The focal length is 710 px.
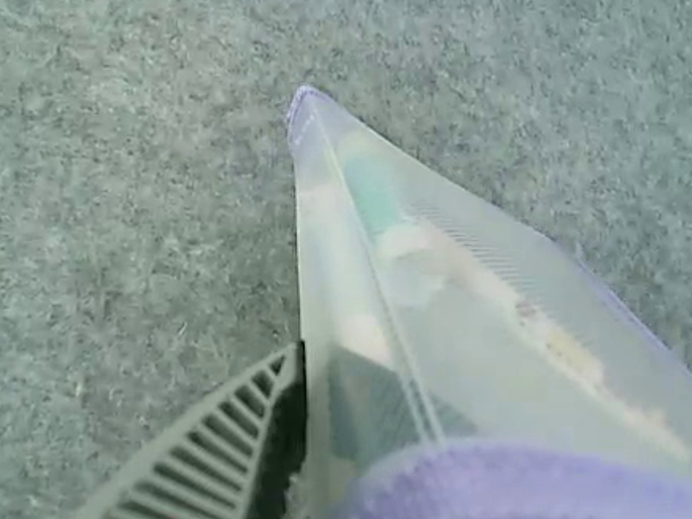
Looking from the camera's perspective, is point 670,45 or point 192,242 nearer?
point 192,242

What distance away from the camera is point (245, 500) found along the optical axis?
0.309 feet

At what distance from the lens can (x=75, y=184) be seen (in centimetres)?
25.5

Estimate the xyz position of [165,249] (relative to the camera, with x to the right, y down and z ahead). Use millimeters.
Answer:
(-66, -3, 263)

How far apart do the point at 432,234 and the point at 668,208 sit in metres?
0.25

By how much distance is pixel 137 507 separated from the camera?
0.295 feet

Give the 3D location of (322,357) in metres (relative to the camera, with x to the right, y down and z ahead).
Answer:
(-0.005, 0.019, 0.142)

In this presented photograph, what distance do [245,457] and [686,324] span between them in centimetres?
31.9

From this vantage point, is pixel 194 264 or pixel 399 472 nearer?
pixel 399 472

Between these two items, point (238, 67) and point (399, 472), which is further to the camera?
point (238, 67)

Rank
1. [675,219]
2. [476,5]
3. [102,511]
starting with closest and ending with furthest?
[102,511] → [476,5] → [675,219]

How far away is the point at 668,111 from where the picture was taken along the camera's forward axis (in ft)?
1.24

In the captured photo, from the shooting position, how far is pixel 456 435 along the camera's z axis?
10.1 cm

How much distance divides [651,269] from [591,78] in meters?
0.10

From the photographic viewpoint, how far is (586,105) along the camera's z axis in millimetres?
356

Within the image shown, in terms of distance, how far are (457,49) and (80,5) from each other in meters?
0.16

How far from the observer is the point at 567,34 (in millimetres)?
358

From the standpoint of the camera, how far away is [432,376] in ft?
0.38

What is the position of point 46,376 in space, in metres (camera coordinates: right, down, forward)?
(-0.099, 0.039, 0.242)

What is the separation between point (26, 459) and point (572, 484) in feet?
0.65

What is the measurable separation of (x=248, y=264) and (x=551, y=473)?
0.19 metres

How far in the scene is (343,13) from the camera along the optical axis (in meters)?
0.31

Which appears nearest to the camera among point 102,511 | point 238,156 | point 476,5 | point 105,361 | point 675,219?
point 102,511
